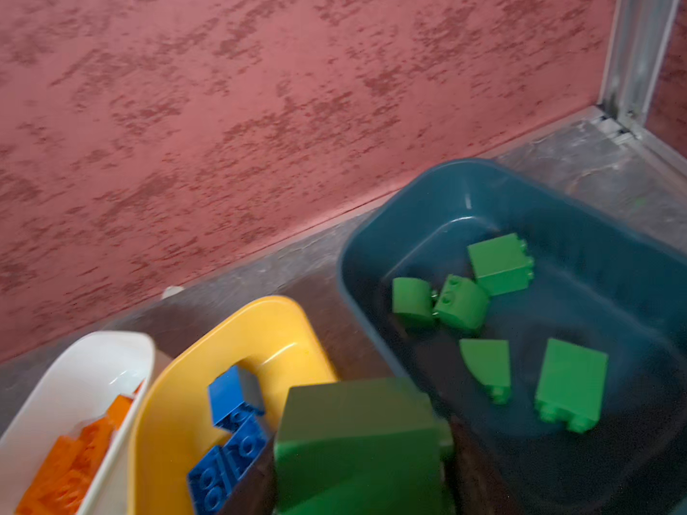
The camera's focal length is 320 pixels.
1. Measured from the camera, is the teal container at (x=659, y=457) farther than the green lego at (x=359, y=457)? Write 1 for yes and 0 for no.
1
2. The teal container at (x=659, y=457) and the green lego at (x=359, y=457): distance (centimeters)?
21.2
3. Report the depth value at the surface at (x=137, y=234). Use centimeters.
42.5
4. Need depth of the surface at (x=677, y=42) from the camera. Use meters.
0.282
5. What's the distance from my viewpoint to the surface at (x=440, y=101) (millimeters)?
343
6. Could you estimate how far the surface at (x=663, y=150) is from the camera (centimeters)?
32.9
